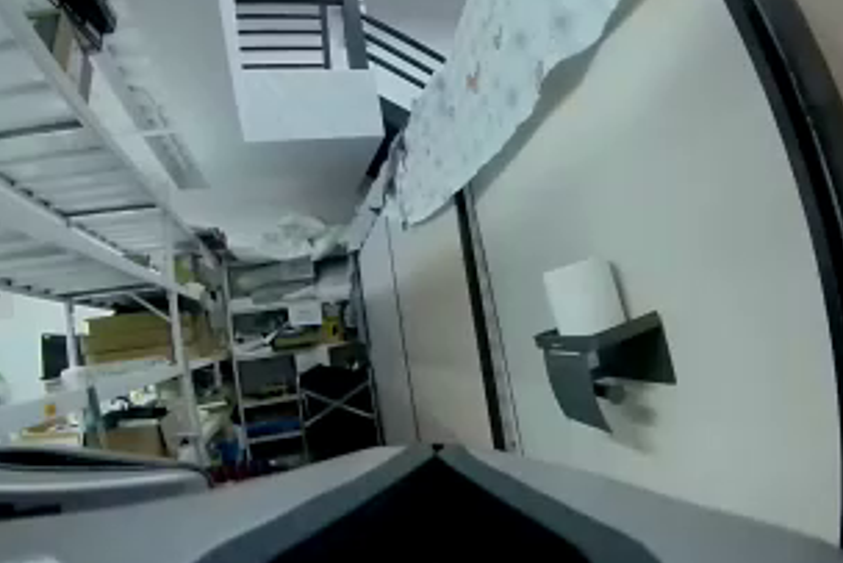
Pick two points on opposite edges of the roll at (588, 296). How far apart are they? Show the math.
Actual span ≈ 9.9 cm
Edge pixels: (551, 308), (620, 287)
Apparent span = √((620 - 551)² + (308 - 287)²) = 72 px
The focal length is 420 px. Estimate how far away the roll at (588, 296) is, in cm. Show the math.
Depth = focal length · actual span / apparent span = 420 · 9.9 / 72 = 57.8 cm
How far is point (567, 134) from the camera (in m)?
0.644
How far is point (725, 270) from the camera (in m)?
0.381
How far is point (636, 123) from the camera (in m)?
0.483
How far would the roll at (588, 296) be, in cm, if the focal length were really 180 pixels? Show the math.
Depth = focal length · actual span / apparent span = 180 · 9.9 / 72 = 24.8 cm
